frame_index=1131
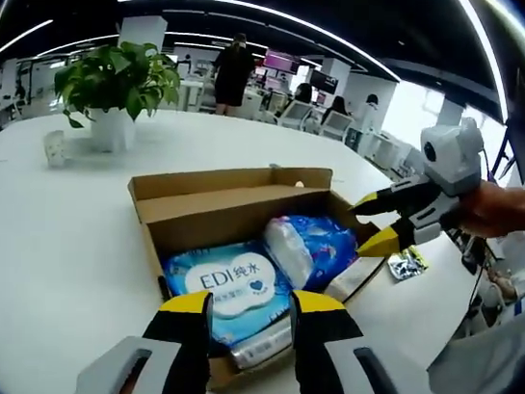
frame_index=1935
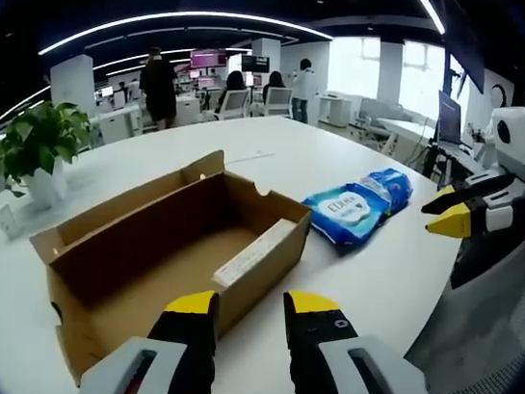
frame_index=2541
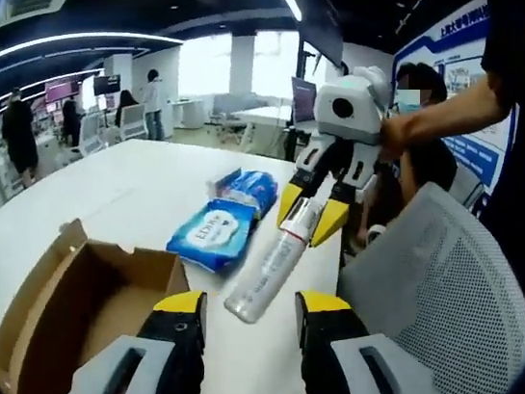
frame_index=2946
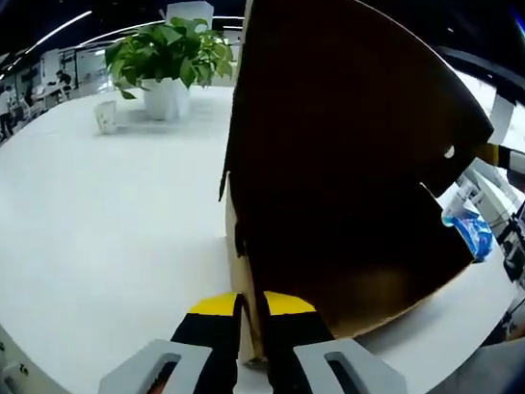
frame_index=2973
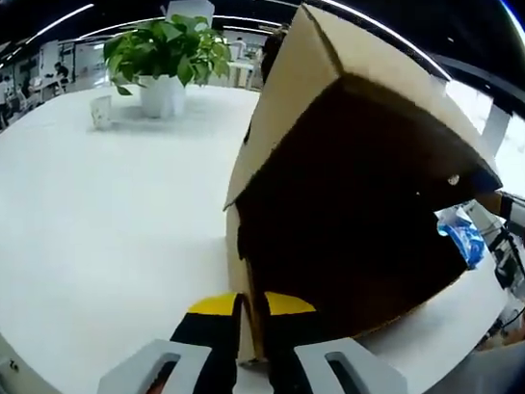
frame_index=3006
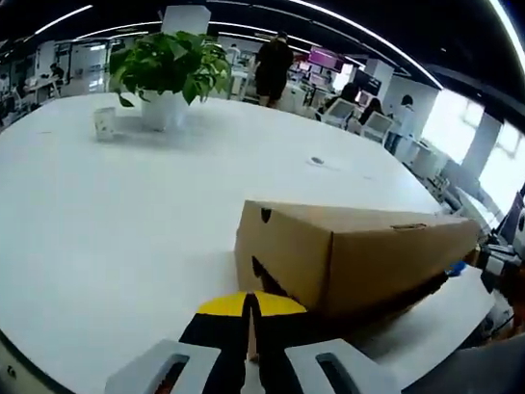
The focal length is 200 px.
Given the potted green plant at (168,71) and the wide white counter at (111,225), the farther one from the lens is the potted green plant.
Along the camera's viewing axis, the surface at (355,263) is 3.4 inches out.
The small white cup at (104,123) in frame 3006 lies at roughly 15.3 inches from the camera.
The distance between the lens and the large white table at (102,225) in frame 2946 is 8.4 inches.
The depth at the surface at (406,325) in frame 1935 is 6.9 inches.
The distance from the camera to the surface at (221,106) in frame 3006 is 34.1 inches.
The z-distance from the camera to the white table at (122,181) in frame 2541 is 21.7 inches.
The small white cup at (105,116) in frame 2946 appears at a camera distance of 15.2 inches.
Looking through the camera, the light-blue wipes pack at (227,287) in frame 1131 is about 8.1 inches away.
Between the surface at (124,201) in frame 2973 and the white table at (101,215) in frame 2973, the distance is 1.6 inches.
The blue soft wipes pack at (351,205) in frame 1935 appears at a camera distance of 13.5 inches.
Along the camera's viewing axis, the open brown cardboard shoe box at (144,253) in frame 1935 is 9.4 inches out.
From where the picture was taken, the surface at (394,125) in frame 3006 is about 122.9 inches away.
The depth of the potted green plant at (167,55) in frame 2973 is 13.6 inches.
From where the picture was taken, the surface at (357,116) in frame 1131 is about 135.1 inches away.
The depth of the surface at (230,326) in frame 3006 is 2.9 inches.
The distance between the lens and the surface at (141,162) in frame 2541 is 27.6 inches.
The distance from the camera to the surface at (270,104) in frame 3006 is 108.8 inches.
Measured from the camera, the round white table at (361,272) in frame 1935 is 10.1 inches away.
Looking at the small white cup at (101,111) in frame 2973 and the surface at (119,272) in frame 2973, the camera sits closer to the surface at (119,272) in frame 2973.
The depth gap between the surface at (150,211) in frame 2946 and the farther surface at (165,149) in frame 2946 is 5.1 inches.
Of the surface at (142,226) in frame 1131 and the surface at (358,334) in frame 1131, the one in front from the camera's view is the surface at (358,334) in frame 1131.
